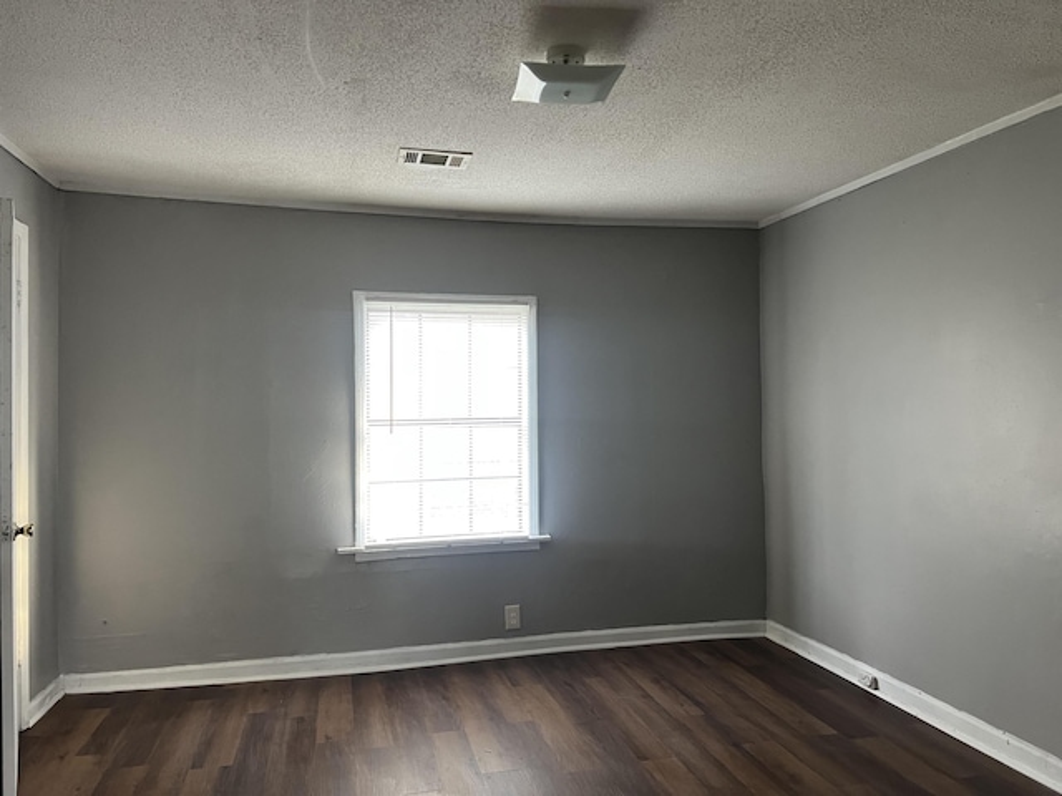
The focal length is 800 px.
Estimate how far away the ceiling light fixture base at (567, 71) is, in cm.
232.6
